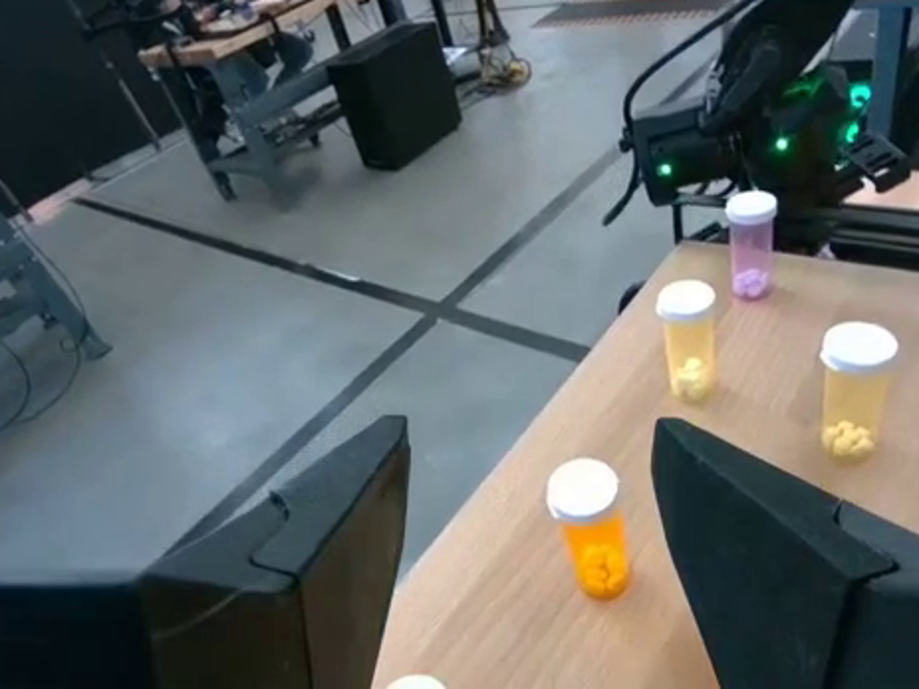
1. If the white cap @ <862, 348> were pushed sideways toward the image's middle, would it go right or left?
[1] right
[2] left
[2]
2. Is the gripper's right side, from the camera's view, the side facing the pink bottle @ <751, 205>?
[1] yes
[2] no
[1]
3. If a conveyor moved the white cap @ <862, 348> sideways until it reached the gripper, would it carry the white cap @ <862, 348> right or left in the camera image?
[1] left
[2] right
[1]
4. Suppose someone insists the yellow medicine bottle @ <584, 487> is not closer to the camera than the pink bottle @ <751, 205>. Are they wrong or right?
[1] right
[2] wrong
[2]
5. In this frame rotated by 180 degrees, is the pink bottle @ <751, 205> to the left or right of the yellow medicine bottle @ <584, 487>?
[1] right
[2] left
[2]
